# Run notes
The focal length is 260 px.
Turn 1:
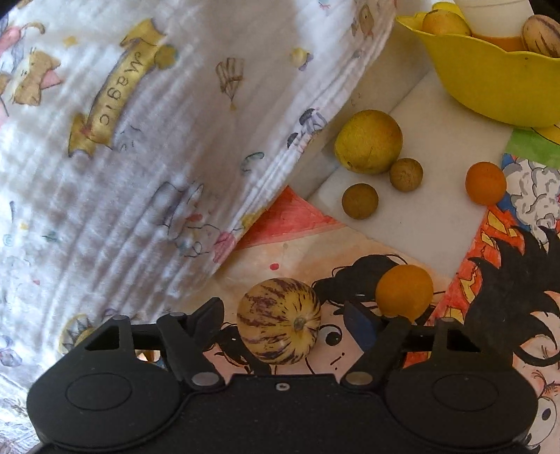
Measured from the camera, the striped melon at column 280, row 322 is 11.8cm away.
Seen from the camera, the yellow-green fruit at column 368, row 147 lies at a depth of 18.2cm.
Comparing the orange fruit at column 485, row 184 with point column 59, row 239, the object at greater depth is the orange fruit at column 485, row 184.
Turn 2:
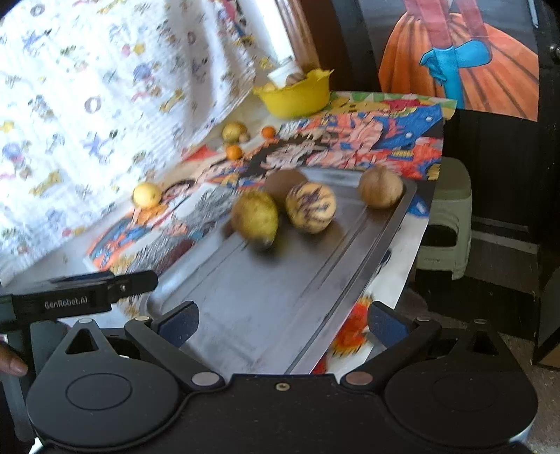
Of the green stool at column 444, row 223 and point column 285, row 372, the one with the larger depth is the green stool at column 444, row 223.
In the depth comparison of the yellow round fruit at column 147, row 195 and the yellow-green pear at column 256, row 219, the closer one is the yellow-green pear.
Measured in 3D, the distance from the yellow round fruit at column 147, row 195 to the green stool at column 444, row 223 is 80.8cm.
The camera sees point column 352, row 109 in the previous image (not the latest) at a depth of 21.0cm.
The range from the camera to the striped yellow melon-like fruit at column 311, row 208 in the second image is 25.0cm.
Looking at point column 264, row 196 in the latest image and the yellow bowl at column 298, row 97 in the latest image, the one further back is the yellow bowl at column 298, row 97 in the latest image.
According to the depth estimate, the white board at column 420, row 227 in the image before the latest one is 16.7cm from the camera.
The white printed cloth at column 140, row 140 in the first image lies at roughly 10.3cm from the camera.
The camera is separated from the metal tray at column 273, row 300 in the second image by 22.6cm.
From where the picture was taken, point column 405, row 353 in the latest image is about 6.4cm away.
